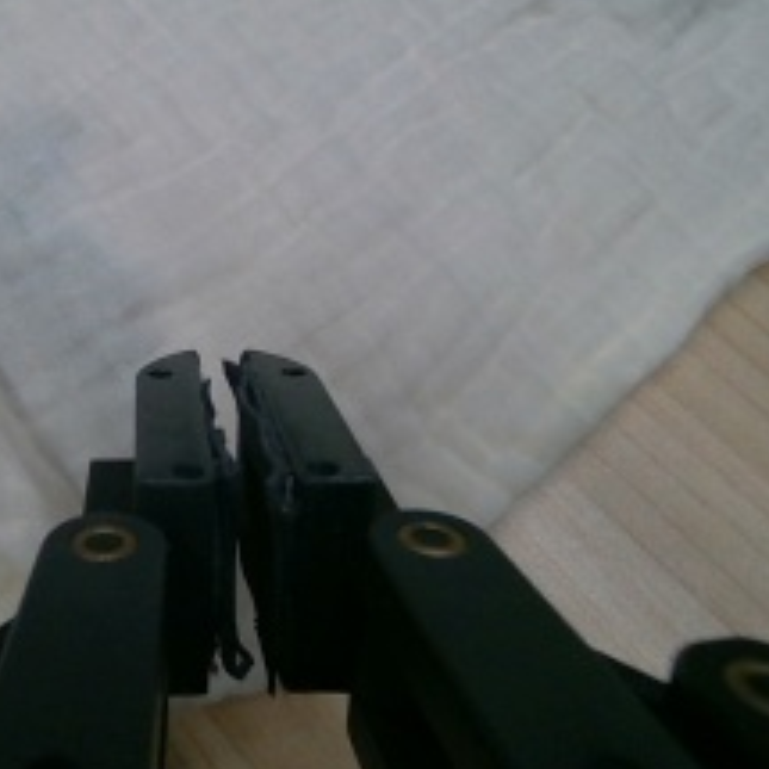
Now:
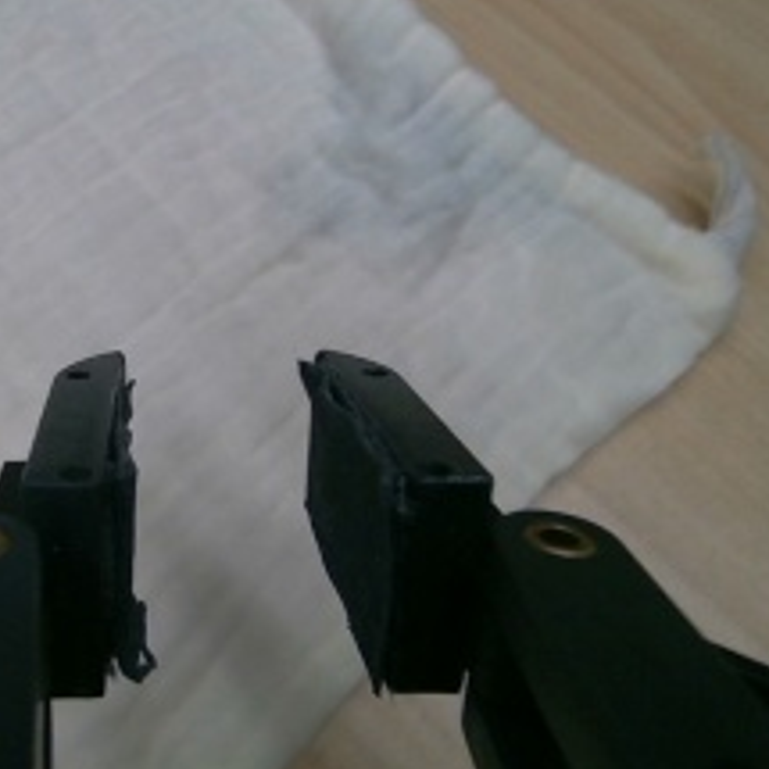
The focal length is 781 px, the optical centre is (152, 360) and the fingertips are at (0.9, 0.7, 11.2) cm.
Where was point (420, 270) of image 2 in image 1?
[676, 21]
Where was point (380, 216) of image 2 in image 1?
out of view
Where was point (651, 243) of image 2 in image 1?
out of view
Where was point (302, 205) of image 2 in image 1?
out of view
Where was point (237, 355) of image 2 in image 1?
[494, 92]
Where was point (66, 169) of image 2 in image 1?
out of view
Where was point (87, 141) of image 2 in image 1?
out of view
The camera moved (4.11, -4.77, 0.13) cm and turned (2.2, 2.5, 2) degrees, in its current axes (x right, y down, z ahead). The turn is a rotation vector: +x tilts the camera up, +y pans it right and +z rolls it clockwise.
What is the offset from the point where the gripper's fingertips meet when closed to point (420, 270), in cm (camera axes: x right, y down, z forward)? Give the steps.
Same point in image 1: (676, 21)
Lens distortion: small
With the camera's turn undone = (676, 21) rotated by (-2.2, -2.5, -2) degrees = (609, 48)
Disparity in y = 48 − 270 = -222 px
Pixels from centre = 48 − 360 = -312 px
Depth = (focal length × move down − pixels from centre × move ahead) / disparity = (781 × (-4.77) − (-312) × 0.13) / (-222) = (-3725.37 − (-40.56)) / (-222) = -3684.81 / (-222) = 16.6 cm
Right of the camera = (x − centre x) × depth / focal length = (420 − 152) × 16.6 / 781 = 5.7 cm
Down from the camera = (y − centre y) × depth / focal length = (270 − 360) × 16.6 / 781 = -1.9 cm
From the fingertips = (right, down, depth) − fingertips = (5.7, -1.9, 16.6) − (0.9, 0.7, 11.2) = (4.8, -2.6, 5.4) cm
Would the fingertips close on that exact spot? no
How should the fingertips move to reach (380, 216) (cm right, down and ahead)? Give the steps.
Same point in image 1: out of view, so can't triangulate
Estimated depth ≈ 17.1 cm
Right of the camera = (x − centre x) × depth / focal length = (380 − 152) × 17.1 / 781 = 5.0 cm
Down from the camera = (y − centre y) × depth / focal length = (216 − 360) × 17.1 / 781 = -3.2 cm
From the fingertips = (right, down, depth) − fingertips = (5.0, -3.2, 17.1) − (0.9, 0.7, 11.2) = (4.1, -3.9, 5.9) cm
Would the fingertips close on that exact spot? no
